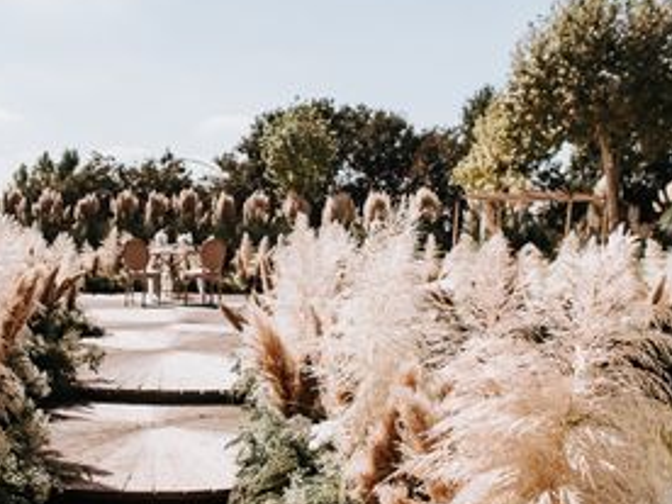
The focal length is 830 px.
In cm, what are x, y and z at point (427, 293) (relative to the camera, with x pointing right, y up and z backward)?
(44, -22, -437)

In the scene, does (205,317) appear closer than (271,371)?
No

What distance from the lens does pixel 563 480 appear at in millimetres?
2626

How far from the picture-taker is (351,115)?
4617 centimetres

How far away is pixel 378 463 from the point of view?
3.51 meters

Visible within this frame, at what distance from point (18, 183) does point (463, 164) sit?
1737 centimetres

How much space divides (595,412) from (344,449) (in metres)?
1.63

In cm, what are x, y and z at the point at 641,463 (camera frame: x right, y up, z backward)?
(94, -68, -276)

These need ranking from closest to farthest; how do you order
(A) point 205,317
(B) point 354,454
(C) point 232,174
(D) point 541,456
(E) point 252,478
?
(D) point 541,456 → (B) point 354,454 → (E) point 252,478 → (A) point 205,317 → (C) point 232,174

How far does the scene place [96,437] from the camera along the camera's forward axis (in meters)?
5.98

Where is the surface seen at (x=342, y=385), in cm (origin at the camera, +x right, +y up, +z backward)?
(3, -71, -441)

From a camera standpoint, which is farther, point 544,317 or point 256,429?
point 256,429

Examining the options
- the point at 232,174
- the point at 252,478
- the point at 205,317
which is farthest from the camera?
the point at 232,174

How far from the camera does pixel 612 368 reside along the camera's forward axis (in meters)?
2.91

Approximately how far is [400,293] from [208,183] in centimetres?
3106

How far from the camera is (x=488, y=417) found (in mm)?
2737

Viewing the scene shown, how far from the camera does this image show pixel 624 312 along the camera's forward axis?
3.04m

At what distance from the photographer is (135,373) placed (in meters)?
7.93

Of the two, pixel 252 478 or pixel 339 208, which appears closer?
pixel 252 478

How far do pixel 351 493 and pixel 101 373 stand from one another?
15.4 ft

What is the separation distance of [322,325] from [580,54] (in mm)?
21160

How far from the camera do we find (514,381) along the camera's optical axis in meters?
2.72

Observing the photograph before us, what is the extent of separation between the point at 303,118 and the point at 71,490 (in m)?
28.7
